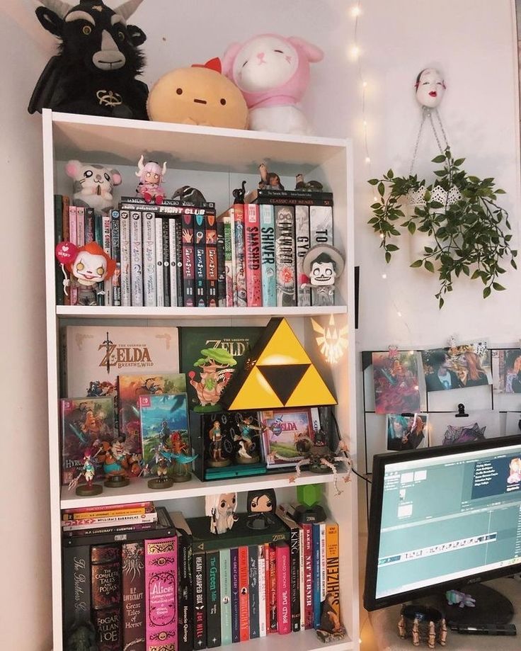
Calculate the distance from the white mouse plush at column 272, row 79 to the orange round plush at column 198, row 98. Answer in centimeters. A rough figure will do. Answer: Roughly 19cm.
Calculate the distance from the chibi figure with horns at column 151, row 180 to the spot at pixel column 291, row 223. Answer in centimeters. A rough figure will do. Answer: Roughly 28cm.
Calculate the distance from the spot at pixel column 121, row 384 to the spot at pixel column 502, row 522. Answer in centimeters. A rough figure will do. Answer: Roughly 82cm.
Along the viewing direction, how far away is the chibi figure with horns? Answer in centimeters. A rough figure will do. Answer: Roughly 164cm.
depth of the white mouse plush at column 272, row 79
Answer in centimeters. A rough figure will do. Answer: Roughly 172cm.
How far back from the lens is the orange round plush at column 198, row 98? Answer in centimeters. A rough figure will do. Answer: Roughly 161cm.
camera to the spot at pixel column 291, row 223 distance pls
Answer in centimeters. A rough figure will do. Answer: Roughly 169cm.
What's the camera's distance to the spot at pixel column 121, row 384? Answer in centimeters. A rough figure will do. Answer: Roughly 172cm.
